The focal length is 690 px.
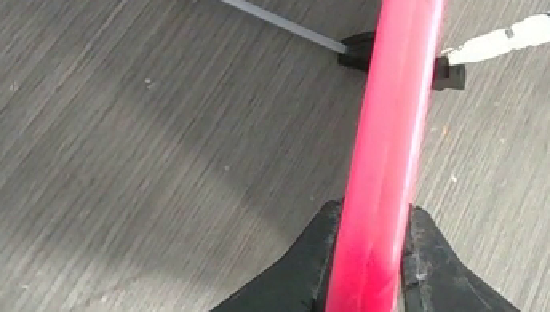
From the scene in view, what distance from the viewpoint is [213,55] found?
0.33m

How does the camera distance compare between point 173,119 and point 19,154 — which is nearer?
point 19,154

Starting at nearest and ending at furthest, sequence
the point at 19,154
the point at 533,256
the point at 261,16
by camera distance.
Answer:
the point at 19,154 → the point at 261,16 → the point at 533,256

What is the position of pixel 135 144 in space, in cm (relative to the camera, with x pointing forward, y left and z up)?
(30.9, 5.8, 0.5)

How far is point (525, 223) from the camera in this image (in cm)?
43.1

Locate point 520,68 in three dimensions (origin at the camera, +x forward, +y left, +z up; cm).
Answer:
(43.4, -16.1, 5.8)

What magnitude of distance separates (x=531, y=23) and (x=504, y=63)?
0.22 metres

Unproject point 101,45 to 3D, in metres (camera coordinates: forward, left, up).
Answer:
(0.304, 0.072, 0.047)

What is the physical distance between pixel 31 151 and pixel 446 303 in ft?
0.77

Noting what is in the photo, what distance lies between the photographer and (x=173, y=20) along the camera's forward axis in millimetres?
319

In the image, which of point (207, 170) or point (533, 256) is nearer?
point (207, 170)

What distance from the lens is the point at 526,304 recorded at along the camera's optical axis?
0.43 m

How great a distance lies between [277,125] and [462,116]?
0.13m

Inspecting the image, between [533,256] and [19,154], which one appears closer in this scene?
[19,154]

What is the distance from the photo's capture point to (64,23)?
297 mm

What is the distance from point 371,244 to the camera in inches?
3.57

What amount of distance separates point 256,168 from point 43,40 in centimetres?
10.9

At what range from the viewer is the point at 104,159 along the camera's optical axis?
0.30 metres

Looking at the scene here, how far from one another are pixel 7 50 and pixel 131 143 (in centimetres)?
6.0

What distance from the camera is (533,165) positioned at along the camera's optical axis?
0.44 metres

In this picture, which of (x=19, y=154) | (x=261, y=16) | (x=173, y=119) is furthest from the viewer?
(x=261, y=16)

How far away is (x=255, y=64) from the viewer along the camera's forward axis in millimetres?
339

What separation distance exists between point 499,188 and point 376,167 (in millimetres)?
353
